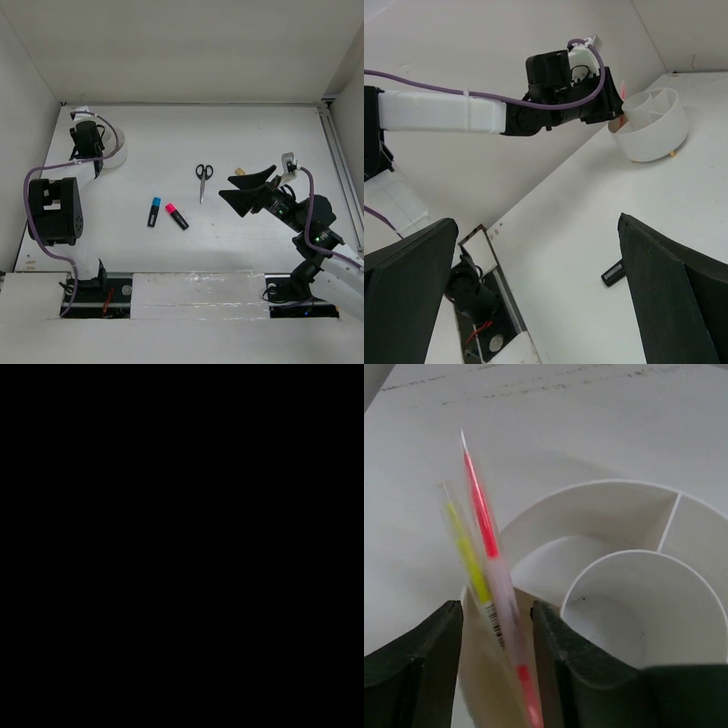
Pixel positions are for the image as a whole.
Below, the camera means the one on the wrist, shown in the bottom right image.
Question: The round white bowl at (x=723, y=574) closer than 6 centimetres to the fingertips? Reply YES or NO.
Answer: NO

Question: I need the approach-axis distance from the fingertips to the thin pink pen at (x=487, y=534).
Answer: 2.1 centimetres.

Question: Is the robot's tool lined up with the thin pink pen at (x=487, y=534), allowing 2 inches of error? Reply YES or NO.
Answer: YES

